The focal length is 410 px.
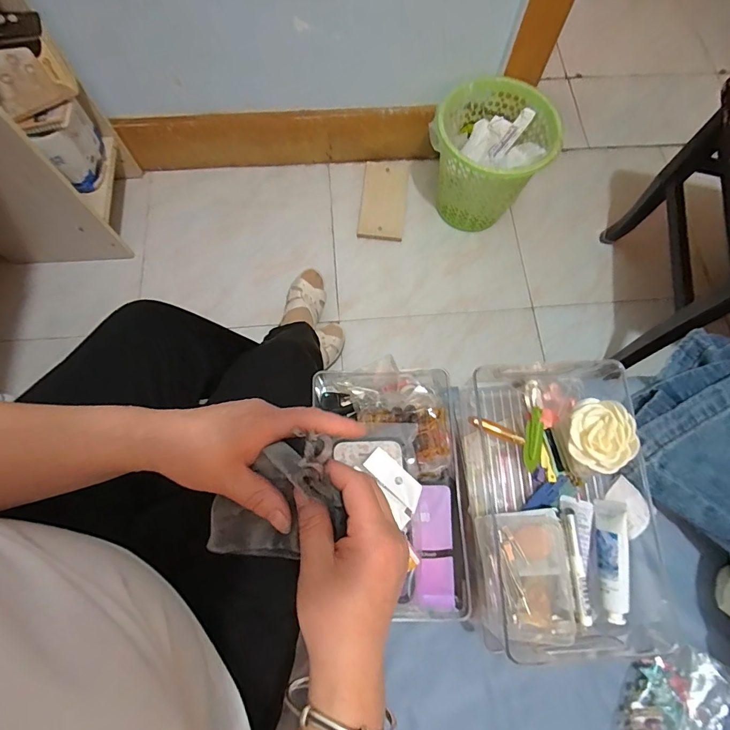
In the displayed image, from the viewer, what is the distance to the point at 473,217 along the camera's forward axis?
3.524 feet

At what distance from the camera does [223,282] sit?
108.6 cm

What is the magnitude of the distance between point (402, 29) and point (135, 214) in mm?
807

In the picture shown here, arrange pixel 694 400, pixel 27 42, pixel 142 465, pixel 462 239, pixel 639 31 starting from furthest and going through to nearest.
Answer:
pixel 639 31, pixel 462 239, pixel 27 42, pixel 694 400, pixel 142 465

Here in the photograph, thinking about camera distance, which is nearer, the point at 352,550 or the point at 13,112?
the point at 352,550

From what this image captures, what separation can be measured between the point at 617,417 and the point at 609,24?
2038 mm

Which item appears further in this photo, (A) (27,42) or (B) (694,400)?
(A) (27,42)

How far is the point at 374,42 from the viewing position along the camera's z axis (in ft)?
3.204

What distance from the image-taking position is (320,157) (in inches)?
46.29

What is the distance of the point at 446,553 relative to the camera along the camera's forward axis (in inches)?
16.92

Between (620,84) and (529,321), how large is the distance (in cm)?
99.2

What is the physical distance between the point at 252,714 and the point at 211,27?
119.4 centimetres

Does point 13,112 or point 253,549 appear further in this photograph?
point 13,112

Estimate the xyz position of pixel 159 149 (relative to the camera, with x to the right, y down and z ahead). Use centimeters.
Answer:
(-53.8, -56.7, 108.7)

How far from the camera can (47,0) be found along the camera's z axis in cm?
82.2

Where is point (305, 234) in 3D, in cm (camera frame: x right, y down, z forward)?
(-16.2, -35.4, 112.2)

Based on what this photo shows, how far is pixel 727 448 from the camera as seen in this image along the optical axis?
49.6 centimetres

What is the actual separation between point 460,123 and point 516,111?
136 millimetres

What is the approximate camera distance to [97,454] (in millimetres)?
273

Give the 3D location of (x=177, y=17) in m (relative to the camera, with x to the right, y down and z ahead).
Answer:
(-0.401, -0.741, 0.885)

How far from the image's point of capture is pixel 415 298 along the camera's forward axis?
1077 millimetres

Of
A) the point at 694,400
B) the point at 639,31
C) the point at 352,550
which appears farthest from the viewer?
the point at 639,31

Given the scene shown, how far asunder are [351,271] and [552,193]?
0.637 metres
